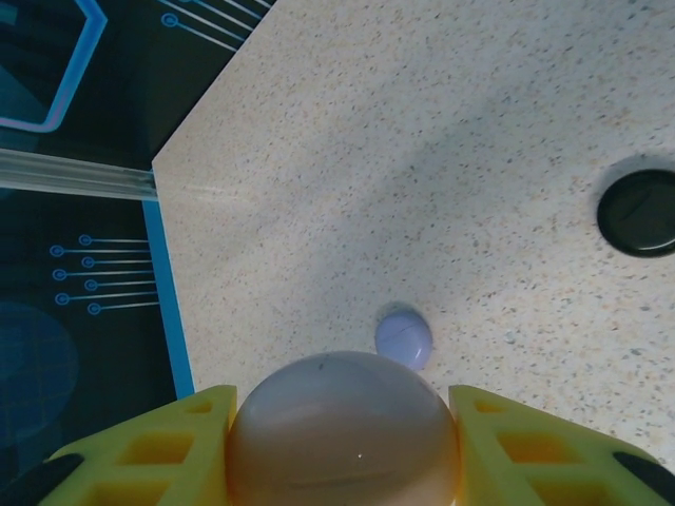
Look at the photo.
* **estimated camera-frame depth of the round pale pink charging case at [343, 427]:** 8.0 centimeters
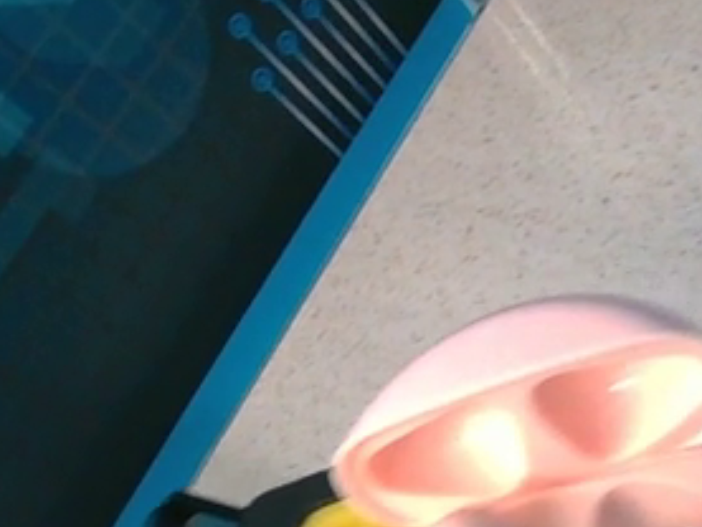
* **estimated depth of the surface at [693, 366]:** 10.3 centimeters
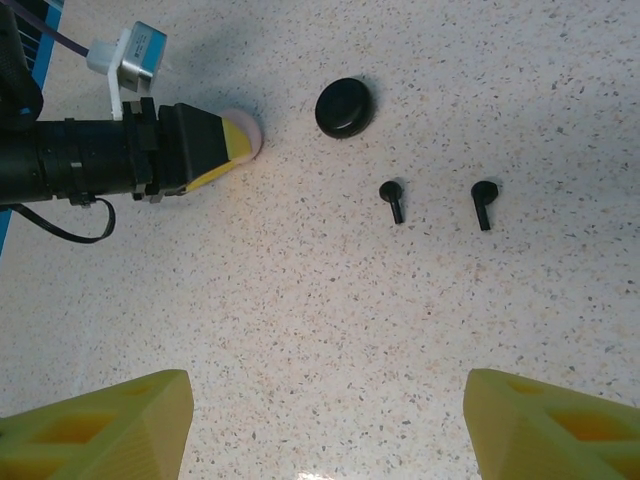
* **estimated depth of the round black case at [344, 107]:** 30.6 centimeters
